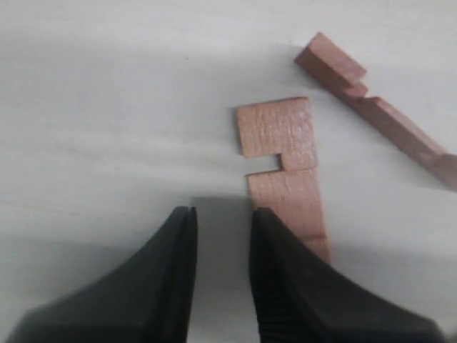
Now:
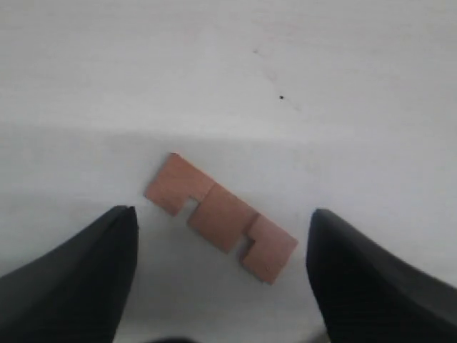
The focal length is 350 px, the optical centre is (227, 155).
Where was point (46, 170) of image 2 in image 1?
[153, 81]
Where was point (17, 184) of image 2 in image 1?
[119, 98]
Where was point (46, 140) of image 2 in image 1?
[152, 41]
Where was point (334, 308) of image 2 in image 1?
on the gripper
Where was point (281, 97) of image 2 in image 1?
out of view
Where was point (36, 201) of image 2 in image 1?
[141, 120]
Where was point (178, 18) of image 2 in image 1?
out of view
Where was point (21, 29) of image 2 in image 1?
out of view
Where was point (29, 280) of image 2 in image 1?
on the gripper
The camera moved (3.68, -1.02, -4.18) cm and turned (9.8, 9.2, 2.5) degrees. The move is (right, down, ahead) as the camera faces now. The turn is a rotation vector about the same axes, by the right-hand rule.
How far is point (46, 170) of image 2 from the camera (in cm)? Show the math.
Same point in image 1: (153, 81)
Lens distortion: small
Without the rotation = (153, 81) rotated by (-9.8, -9.2, -2.5) degrees = (92, 145)
Parallax in x = 92 - 46 = 46 px
Pixels from centre = 92 - 227 = -135 px
Depth = (focal length * move right - pixels from centre * move ahead) / parallax = (350 * 3.68 - (-135) * (-4.18)) / 46 = (1288 - 564.3) / 46 = 723.7 / 46 = 15.7 cm
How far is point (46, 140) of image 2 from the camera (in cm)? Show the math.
Same point in image 1: (152, 41)
Lens distortion: small
Without the rotation = (152, 41) rotated by (-9.8, -9.2, -2.5) degrees = (91, 105)
Parallax in x = 91 - 46 = 45 px
Pixels from centre = 91 - 227 = -136 px
Depth = (focal length * move right - pixels from centre * move ahead) / parallax = (350 * 3.68 - (-136) * (-4.18)) / 45 = (1288 - 568.48) / 45 = 719.52 / 45 = 16.0 cm
